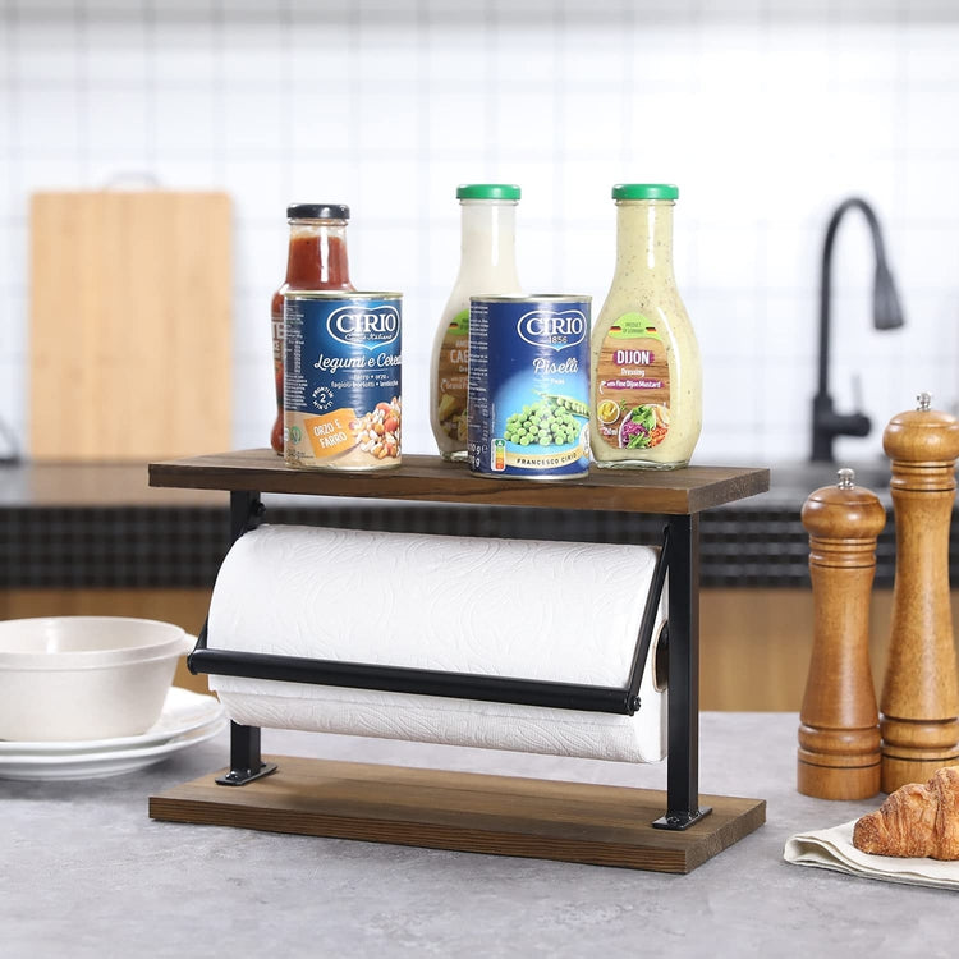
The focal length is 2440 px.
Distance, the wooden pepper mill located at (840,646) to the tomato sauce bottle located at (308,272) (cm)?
42.2
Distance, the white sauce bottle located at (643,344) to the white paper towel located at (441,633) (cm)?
21.8
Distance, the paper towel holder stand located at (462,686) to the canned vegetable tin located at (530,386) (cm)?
18.6
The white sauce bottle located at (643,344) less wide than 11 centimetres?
yep
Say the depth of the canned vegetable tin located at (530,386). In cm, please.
146.7
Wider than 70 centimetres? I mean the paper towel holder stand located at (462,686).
nope
